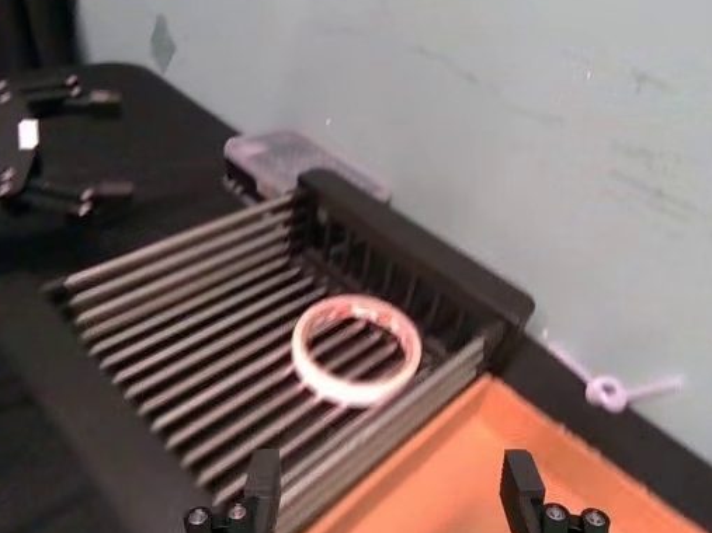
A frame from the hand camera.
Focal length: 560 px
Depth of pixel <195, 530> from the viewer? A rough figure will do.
14 cm
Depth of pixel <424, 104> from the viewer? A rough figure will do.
47 cm
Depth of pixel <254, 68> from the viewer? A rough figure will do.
64 cm
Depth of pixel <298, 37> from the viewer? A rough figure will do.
56 cm
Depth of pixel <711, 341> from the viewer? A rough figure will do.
35 cm
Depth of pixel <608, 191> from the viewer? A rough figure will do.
37 cm
